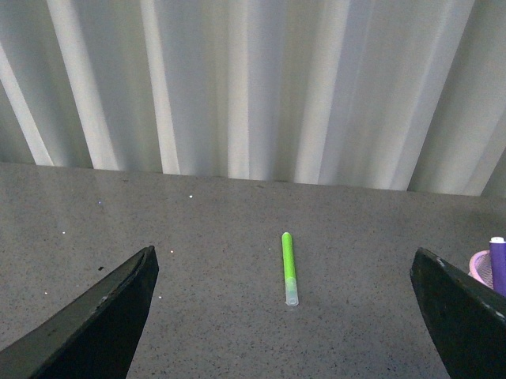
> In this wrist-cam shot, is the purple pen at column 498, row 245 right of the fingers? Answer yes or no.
Yes
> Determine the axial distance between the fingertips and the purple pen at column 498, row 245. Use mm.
The purple pen at column 498, row 245: 198mm.
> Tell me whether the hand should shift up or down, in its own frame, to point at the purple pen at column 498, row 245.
Move down.
